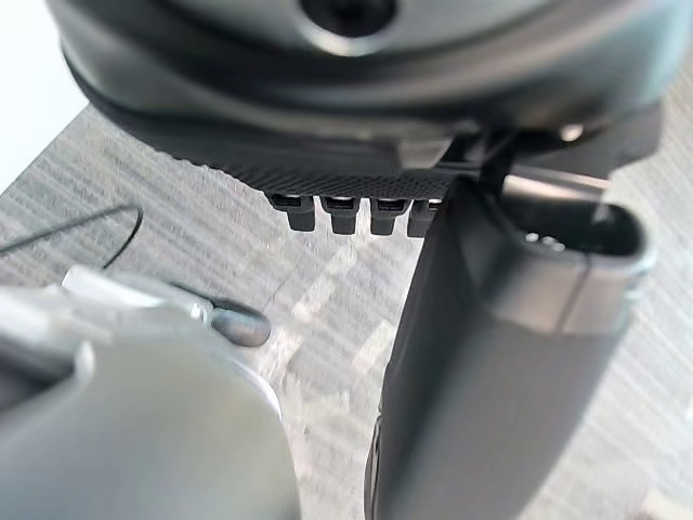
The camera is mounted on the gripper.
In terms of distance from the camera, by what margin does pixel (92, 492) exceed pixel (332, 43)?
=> 11.7 cm.
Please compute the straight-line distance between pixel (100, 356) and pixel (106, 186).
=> 54.7 cm.
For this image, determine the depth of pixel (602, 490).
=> 80.5 cm.
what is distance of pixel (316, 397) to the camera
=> 62.7 cm.
